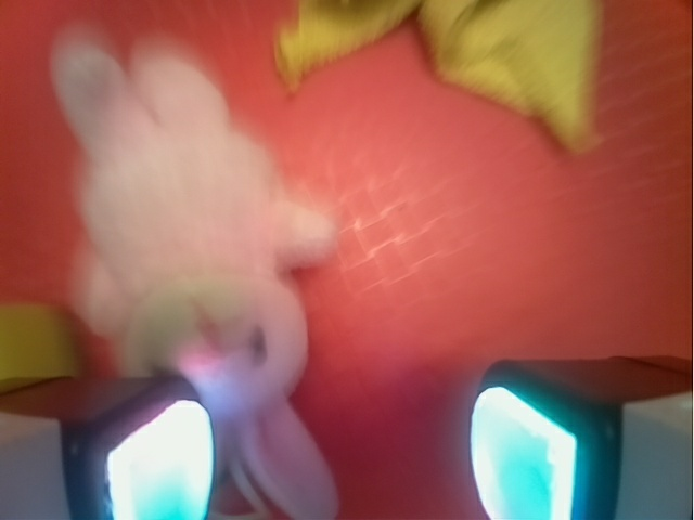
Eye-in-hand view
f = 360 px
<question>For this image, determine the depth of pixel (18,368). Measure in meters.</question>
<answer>0.070 meters</answer>
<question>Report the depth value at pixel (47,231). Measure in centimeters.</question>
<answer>9.6 centimeters</answer>
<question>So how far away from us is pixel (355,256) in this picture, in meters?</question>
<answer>0.097 meters</answer>
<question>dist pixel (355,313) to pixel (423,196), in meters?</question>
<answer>0.037 meters</answer>
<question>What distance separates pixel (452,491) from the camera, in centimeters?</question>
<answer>9.2 centimeters</answer>
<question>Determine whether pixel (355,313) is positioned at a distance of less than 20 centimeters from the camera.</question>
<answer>yep</answer>
